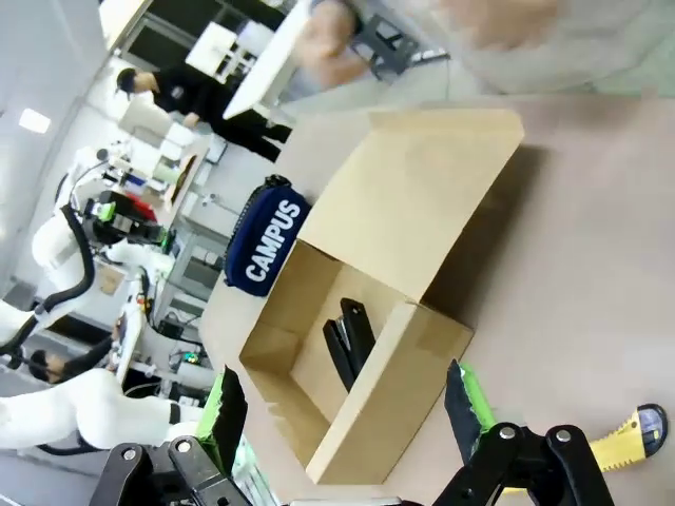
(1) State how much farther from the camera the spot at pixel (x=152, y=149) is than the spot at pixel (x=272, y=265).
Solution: It's 169.0 inches farther away.
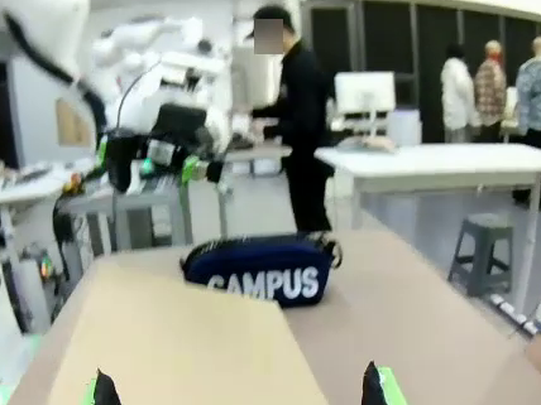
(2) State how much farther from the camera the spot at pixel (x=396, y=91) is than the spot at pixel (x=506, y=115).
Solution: It's 31.4 inches farther away.
